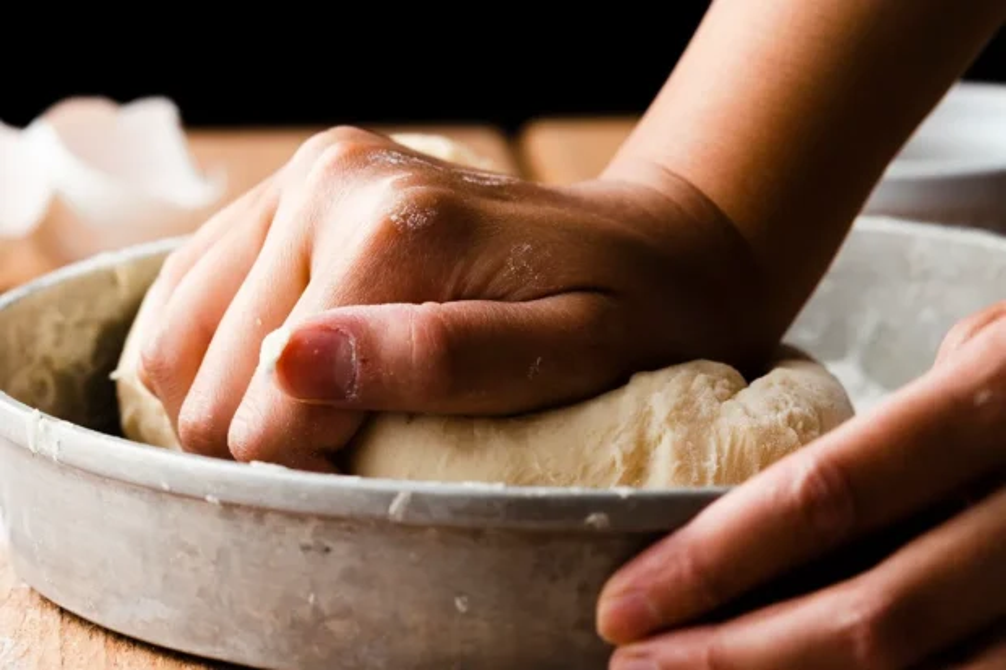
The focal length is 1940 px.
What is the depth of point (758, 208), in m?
0.541
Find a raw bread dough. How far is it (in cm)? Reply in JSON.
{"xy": [583, 433], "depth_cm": 48.2}
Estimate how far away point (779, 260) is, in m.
0.544
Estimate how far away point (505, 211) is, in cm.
49.3
